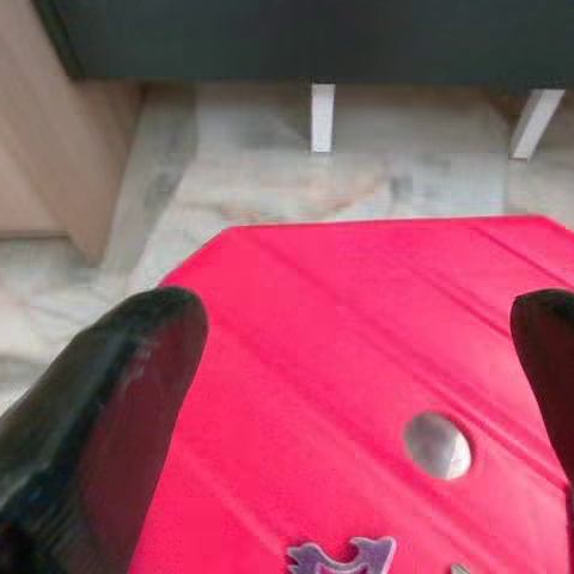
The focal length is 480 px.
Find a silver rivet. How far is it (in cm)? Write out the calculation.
Position in the image: (439, 444)
Edges: (418, 466), (457, 427)
Size in the image = √((457 − 418)² + (466 − 427)²) = 55 px
Actual size ≈ 2.5 cm
Distance from the camera = focal length × actual size / size in the image = 480 × 2.5 / 55 = 21.8 cm
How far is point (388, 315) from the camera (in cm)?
25.0
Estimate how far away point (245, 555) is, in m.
0.19
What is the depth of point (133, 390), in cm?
6.6
